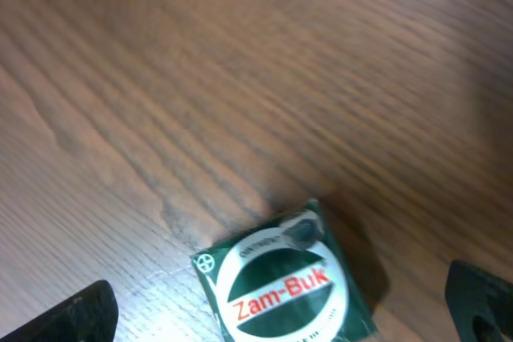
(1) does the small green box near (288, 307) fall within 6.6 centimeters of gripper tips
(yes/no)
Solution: yes
